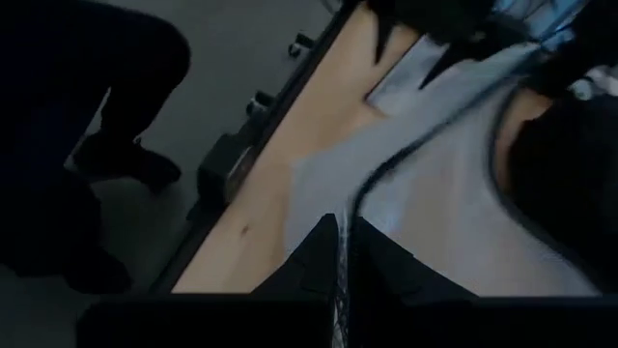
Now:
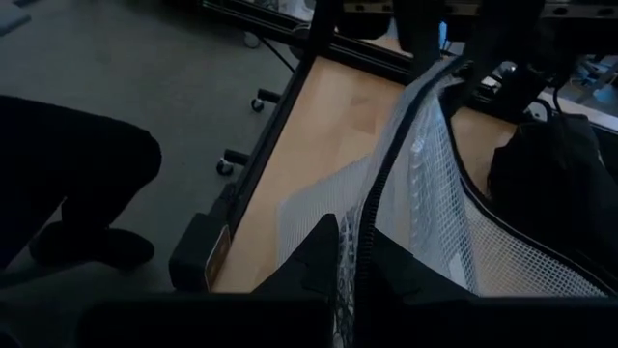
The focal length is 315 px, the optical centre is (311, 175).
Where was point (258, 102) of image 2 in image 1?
[295, 48]
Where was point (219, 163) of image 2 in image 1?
[249, 104]
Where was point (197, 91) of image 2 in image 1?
[237, 27]
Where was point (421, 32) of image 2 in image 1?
moved
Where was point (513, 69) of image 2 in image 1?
[568, 40]
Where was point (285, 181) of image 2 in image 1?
[308, 120]
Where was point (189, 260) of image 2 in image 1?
[214, 171]
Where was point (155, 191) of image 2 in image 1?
[187, 122]
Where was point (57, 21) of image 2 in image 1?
out of view
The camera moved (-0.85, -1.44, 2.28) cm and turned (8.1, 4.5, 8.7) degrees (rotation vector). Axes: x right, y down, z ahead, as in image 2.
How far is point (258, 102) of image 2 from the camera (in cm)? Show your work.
Match in image 1: (295, 48)
Lens distortion: small
Corrected for the turn = (295, 48) rotated by (-8.1, -4.5, -8.7) degrees = (256, 102)
Parallax in x = 256 - 258 = -2 px, too small to triangulate
Depth ≈ 165.0 cm
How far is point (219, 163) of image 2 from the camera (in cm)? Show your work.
Match in image 1: (249, 104)
Lens distortion: small
Corrected for the turn = (249, 104) rotated by (-8.1, -4.5, -8.7) degrees = (218, 161)
Parallax in y = 161 - 163 = -2 px, too small to triangulate
Depth ≈ 134.2 cm
